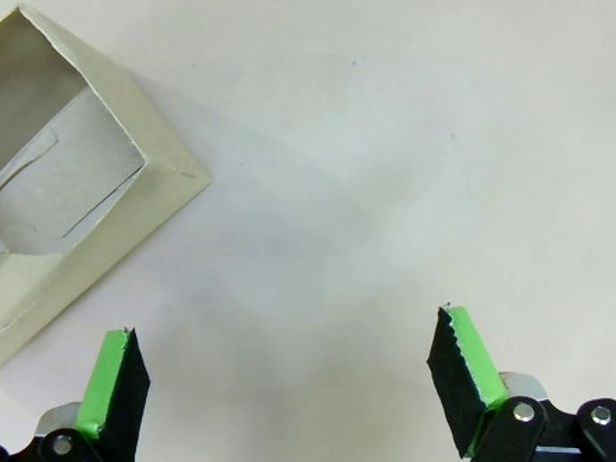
Question: I need to know: is pixel (156, 208) nearer the camera than pixel (111, 35) is?
Answer: yep

Question: Between pixel (246, 85) and pixel (540, 420), how far is it, in mm?
Answer: around 201 millimetres

Question: Depth to pixel (426, 153), please. [mm]
Answer: around 235 millimetres

Question: depth from camera for pixel (4, 139)
[mm]
Answer: around 223 millimetres

